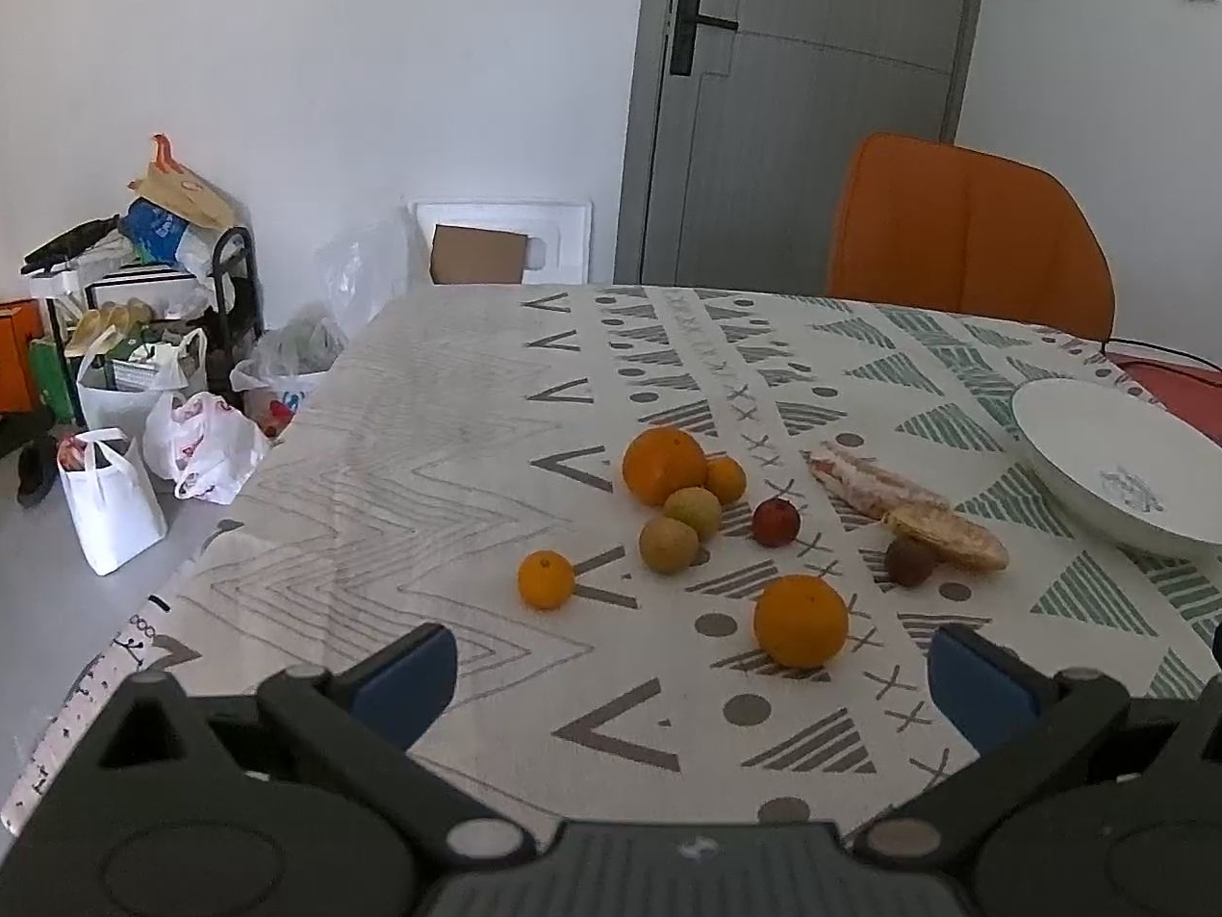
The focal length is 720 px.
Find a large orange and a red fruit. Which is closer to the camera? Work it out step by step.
Large orange: pixel (801, 622), depth ~ 27.6 cm
Red fruit: pixel (776, 522), depth ~ 35.1 cm
Depths: 27.6 < 35.1
Closer: large orange
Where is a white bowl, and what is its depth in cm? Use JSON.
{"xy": [1137, 482], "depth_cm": 45.0}
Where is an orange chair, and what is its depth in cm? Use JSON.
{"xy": [969, 237], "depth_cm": 95.2}
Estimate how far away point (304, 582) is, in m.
0.28
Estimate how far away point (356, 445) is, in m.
0.38
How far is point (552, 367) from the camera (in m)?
0.49
